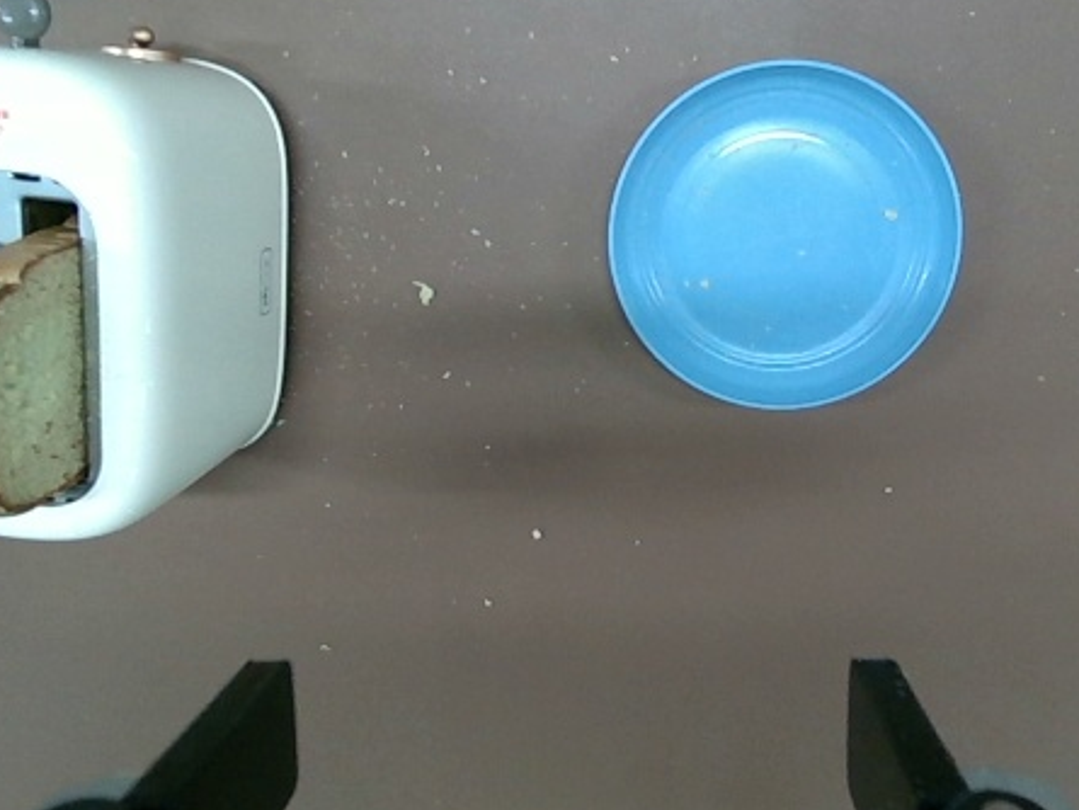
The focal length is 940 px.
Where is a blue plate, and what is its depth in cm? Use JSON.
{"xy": [784, 217], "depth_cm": 54.4}
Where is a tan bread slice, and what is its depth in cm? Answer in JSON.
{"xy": [3, 348], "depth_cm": 35.6}
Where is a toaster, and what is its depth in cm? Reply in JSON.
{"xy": [144, 141], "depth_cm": 39.8}
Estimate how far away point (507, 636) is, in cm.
61.2
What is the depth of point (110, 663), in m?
0.622
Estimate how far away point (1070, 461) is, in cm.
57.8
